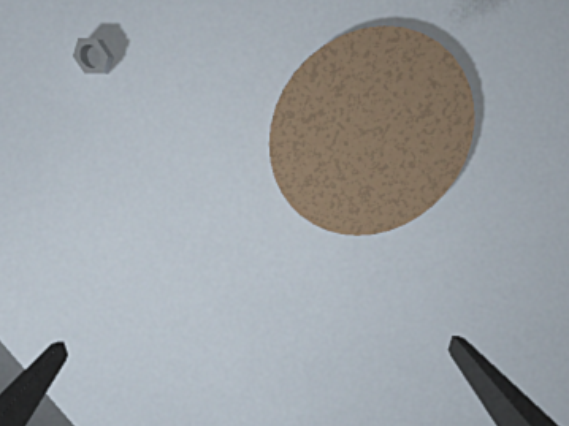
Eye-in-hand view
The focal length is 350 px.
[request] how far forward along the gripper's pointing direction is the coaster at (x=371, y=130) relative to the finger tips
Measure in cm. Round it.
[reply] Around 9 centimeters
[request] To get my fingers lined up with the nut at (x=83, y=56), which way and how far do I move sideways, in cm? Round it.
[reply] Left: 7 centimeters
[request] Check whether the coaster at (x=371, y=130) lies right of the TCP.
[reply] Yes
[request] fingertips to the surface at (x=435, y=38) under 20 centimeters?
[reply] Yes
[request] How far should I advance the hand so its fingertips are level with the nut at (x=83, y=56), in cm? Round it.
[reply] Around 10 centimeters
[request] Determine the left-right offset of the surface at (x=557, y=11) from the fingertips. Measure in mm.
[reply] Right: 119 millimeters
